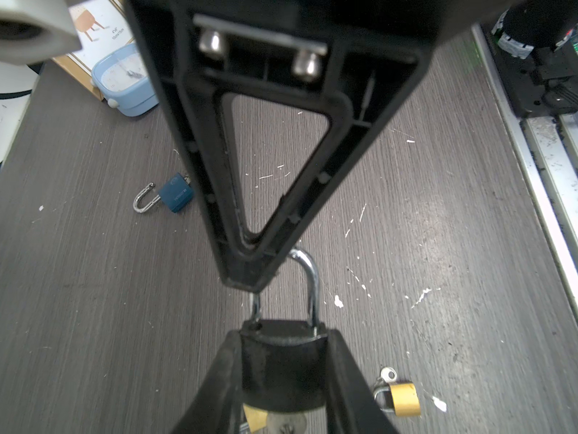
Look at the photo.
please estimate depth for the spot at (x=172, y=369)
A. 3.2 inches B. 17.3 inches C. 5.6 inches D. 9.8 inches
D. 9.8 inches

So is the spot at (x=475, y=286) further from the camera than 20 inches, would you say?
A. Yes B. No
B. No

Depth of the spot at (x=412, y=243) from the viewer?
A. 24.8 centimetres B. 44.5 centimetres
A. 24.8 centimetres

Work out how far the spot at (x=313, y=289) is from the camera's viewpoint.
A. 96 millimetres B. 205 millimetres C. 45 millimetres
A. 96 millimetres

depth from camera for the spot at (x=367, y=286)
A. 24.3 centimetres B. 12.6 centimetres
A. 24.3 centimetres

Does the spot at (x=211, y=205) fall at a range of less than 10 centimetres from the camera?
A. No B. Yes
B. Yes

